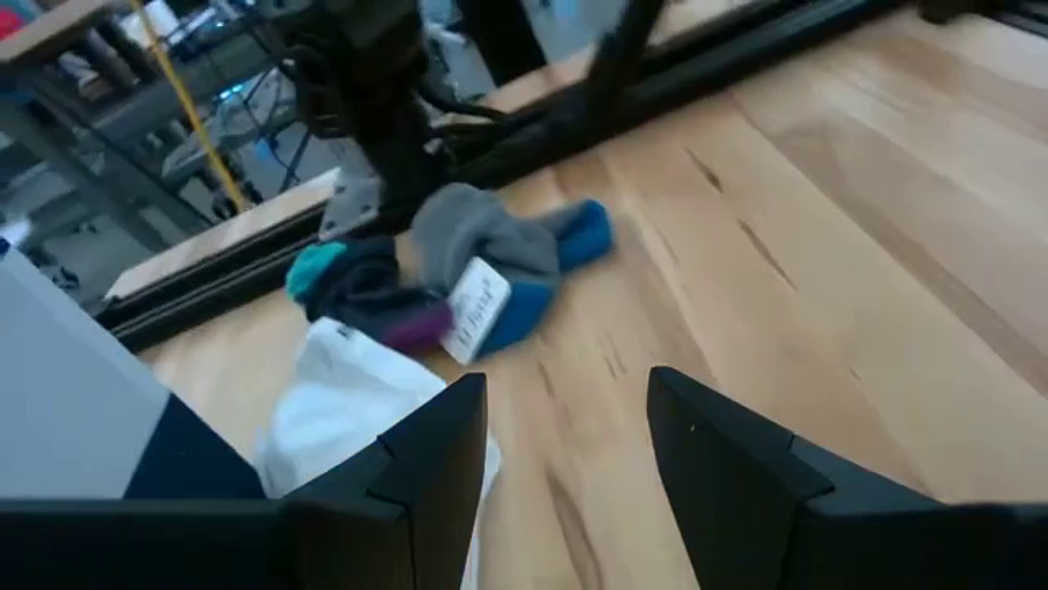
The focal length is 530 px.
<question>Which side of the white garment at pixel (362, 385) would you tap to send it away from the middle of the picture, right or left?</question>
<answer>right</answer>
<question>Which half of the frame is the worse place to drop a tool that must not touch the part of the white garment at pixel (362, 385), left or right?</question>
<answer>left</answer>
